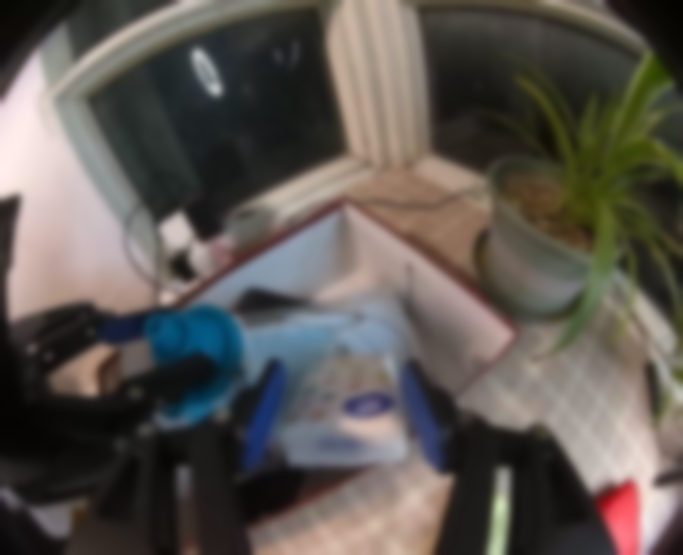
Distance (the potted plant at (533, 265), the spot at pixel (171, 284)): 44 cm.
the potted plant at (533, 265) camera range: 18 cm.
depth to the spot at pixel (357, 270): 31 cm.
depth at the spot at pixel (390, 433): 9 cm.
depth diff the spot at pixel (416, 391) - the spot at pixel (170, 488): 4 cm.
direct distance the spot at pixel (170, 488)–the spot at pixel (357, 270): 28 cm.
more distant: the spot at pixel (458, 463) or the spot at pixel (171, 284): The spot at pixel (171, 284).
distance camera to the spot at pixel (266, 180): 40 cm.
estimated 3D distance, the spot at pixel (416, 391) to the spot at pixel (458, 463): 4 cm.
